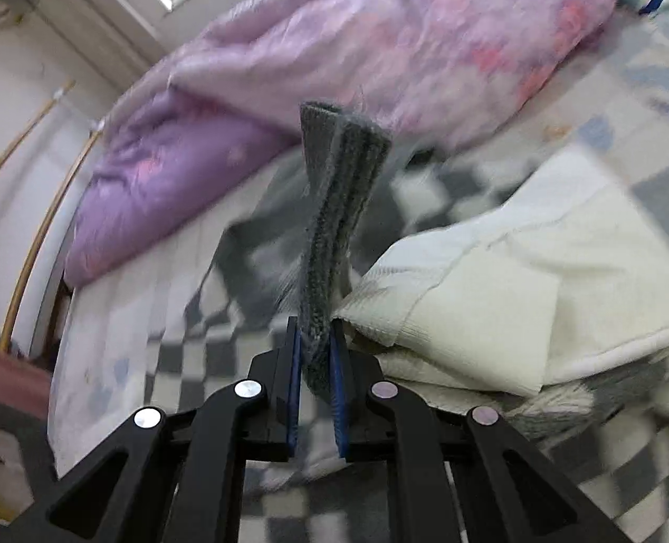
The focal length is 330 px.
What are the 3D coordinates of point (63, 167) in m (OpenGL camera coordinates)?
(-1.883, 0.692, -1.596)

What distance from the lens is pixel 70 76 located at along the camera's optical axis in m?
1.742

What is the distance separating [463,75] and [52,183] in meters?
2.372

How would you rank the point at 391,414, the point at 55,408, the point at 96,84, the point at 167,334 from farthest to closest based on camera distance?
the point at 96,84
the point at 55,408
the point at 167,334
the point at 391,414

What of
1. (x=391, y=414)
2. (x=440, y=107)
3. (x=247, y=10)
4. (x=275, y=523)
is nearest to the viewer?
(x=391, y=414)

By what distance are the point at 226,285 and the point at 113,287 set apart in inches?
15.43

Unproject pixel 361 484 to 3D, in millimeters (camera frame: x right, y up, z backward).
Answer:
(26, -179, -229)

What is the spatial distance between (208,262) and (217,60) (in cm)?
35.8

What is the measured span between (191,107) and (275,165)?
30.1 cm

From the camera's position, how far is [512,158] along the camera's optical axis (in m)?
0.306

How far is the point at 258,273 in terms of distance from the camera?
37.1 cm

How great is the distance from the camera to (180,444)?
0.203ft

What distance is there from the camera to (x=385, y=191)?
347 mm

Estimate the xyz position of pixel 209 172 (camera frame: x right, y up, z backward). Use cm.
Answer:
(-21.0, 16.6, -50.3)

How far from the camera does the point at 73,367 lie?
0.535 m

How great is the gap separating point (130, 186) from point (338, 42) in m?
0.532

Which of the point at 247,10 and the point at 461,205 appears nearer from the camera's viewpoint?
the point at 461,205

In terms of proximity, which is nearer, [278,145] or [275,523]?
[275,523]

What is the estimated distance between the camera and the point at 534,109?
1.034 ft

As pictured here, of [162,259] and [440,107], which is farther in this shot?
[162,259]

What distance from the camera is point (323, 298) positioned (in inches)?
4.29

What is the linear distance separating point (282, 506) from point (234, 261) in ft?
0.936

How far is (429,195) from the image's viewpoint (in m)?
0.328
